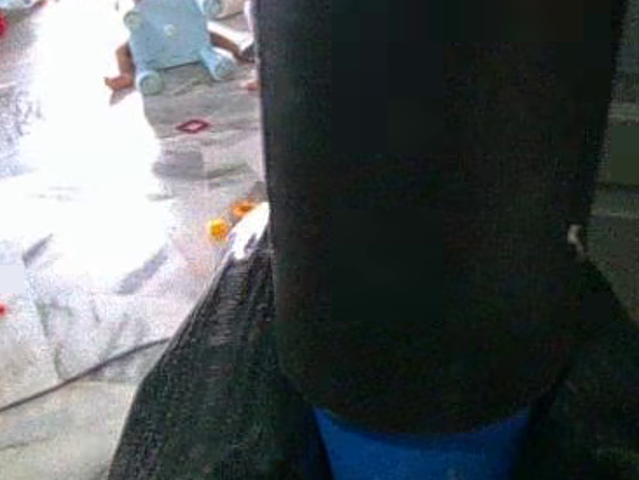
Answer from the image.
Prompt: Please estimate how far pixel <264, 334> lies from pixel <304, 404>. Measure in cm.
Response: 0.8 centimetres

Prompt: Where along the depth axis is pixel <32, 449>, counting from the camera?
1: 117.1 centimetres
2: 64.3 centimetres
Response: 1: 117.1 centimetres

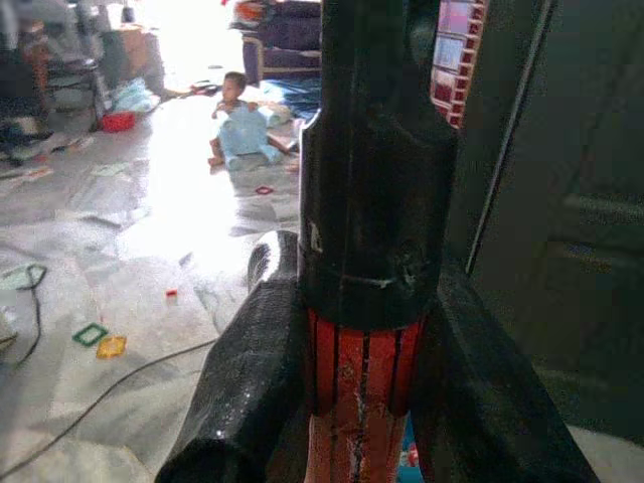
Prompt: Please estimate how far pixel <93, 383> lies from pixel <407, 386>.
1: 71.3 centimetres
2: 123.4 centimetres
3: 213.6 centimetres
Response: 2: 123.4 centimetres

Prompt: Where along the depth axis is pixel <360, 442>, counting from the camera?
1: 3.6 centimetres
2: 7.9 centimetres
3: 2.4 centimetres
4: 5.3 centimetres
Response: 2: 7.9 centimetres

